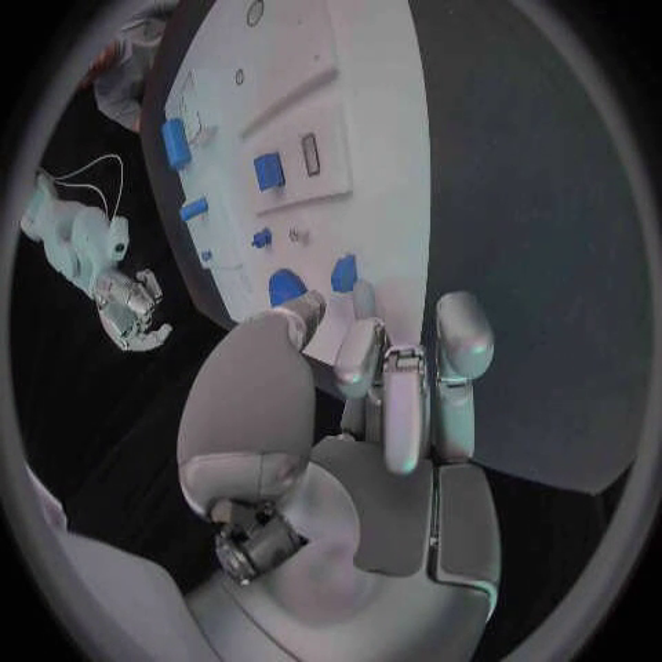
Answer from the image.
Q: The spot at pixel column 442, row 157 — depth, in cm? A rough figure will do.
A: ~8 cm
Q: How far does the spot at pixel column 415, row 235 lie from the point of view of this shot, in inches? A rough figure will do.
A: ~4 in
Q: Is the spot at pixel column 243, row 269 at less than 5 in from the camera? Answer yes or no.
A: no
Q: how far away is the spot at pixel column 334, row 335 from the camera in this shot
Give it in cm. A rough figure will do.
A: ~21 cm
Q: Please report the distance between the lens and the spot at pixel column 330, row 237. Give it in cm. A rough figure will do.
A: ~15 cm
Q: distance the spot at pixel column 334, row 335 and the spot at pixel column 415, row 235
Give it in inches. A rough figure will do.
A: ~5 in
